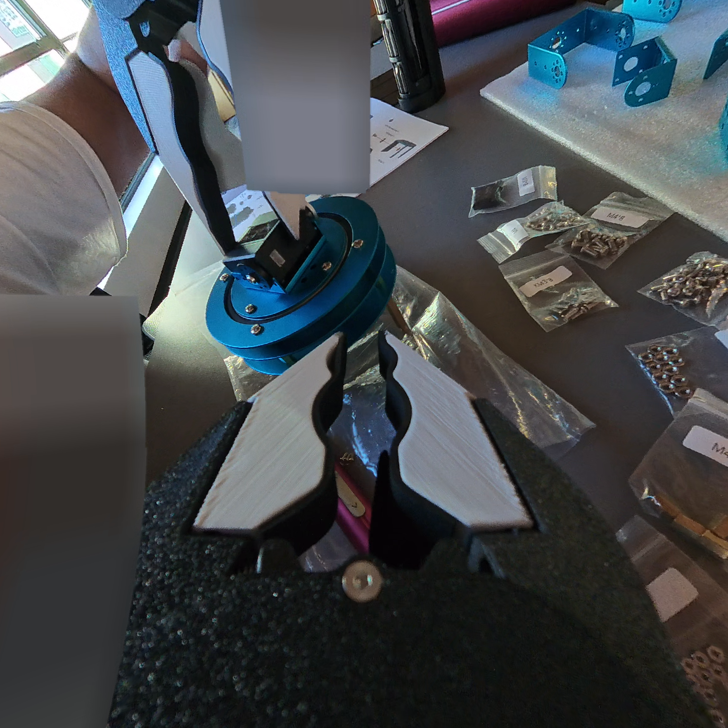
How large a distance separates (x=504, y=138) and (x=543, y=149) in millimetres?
47

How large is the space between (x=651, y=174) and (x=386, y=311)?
188 mm

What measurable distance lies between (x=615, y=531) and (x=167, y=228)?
313.6cm

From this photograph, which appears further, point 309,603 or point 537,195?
point 537,195

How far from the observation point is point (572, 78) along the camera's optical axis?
0.993ft

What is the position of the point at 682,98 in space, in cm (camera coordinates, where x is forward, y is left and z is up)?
(23.4, -22.3, 18.6)

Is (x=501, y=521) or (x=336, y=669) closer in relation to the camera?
(x=336, y=669)

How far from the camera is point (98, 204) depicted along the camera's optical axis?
32.1 centimetres

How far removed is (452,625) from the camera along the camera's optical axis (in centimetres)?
4.6

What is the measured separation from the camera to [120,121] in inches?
12.26

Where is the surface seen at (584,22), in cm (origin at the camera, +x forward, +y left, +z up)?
(31.2, -20.5, 31.8)

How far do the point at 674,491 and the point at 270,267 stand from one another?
0.200 meters

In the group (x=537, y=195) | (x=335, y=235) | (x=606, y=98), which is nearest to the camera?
(x=335, y=235)

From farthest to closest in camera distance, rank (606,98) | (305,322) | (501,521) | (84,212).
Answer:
(84,212) > (606,98) > (305,322) > (501,521)

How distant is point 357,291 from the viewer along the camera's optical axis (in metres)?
0.166

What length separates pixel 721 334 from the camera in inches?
6.00

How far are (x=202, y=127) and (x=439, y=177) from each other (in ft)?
0.689

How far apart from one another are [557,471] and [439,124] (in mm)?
412

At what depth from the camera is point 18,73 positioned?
7.727ft

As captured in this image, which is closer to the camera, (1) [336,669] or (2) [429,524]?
(1) [336,669]

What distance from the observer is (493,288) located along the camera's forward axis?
221 millimetres

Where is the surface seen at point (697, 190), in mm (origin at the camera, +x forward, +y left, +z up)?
(193, -193, 101)

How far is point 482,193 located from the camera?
273 millimetres
